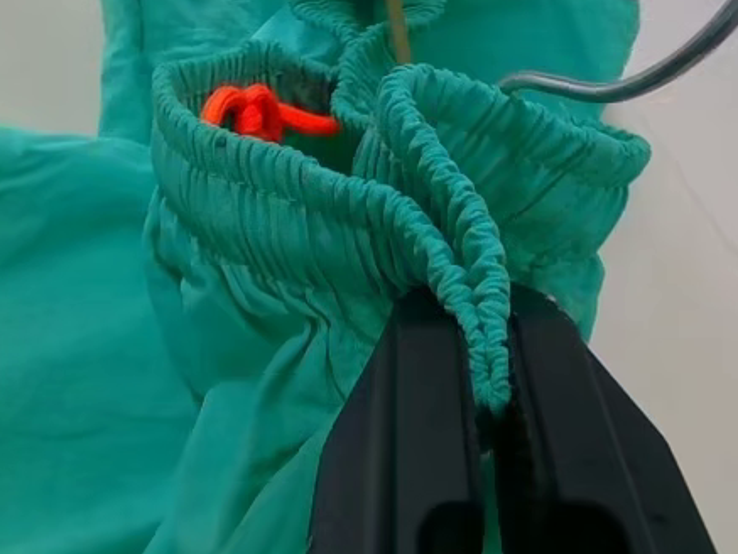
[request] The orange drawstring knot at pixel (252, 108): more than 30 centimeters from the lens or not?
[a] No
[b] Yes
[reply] a
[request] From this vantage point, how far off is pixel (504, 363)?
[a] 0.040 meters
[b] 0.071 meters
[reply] b
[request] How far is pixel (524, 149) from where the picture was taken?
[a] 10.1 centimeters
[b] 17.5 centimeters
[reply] a
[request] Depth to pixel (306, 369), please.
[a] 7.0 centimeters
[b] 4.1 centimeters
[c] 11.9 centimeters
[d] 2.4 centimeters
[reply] c
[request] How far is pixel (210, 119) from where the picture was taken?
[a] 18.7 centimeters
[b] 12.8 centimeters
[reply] b
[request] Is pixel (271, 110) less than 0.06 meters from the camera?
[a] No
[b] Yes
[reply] a
